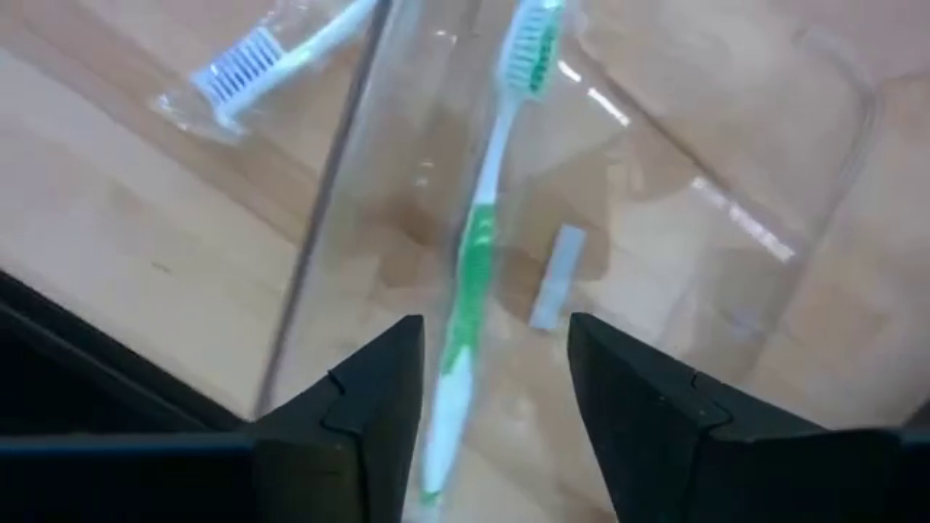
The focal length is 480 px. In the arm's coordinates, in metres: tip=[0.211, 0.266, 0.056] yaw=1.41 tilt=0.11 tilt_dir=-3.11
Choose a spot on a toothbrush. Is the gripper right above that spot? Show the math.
Toothbrush: pixel (531, 42)
Going straight down, the gripper lands at: (496, 268)
Error right in the picture ≈ 0.009 m
Error up in the picture ≈ 0.071 m
Picture right, in the arm's axes = (cos(yaw), sin(yaw)) = (cos(1.41), sin(1.41)) = (0.160, 0.987)
Picture up, in the arm's axes = (-sin(yaw), cos(yaw)) = (-0.987, 0.160)
Move = error right × picture right + error up × picture up = 0.009 × (0.160, 0.987) + 0.071 × (-0.987, 0.160) = (-0.069, 0.020) m
Goal = tip + move = (0.211, 0.266) + (-0.069, 0.020) = (0.142, 0.286) m
Distance to move = √((-0.069)² + 0.020²) = 0.072 m
Lined up (within 0.02 m)? 0.072 ≥ 0.02, so no
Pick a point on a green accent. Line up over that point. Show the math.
Green accent: pixel (475, 247)
Going straight down, the gripper lands at: (496, 268)
Error right in the picture ≈ -0.007 m
Error up in the picture ≈ 0.008 m
Picture right, in the arm's axes = (cos(yaw), sin(yaw)) = (cos(1.41), sin(1.41)) = (0.160, 0.987)
Picture up, in the arm's axes = (-sin(yaw), cos(yaw)) = (-0.987, 0.160)
Move = error right × picture right + error up × picture up = -0.007 × (0.160, 0.987) + 0.008 × (-0.987, 0.160) = (-0.009, -0.006) m
Goal = tip + move = (0.211, 0.266) + (-0.009, -0.006) = (0.202, 0.260) m
Distance to move = √((-0.009)² + (-0.006)²) = 0.011 m
Lined up before moving (within 0.02 m)? 0.011 < 0.02, so yes
